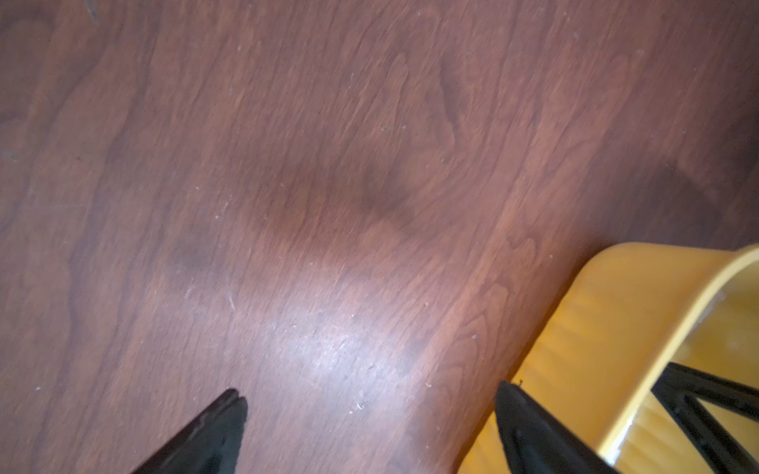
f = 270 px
- For the box at (616, 328), what's the left/right correction for the gripper?
- 0.127 m to the right to line up with the box at (616, 328).
- Looking down the gripper's axis, how far ahead of the tips is the box at (616, 328)?
- 0.042 m more.
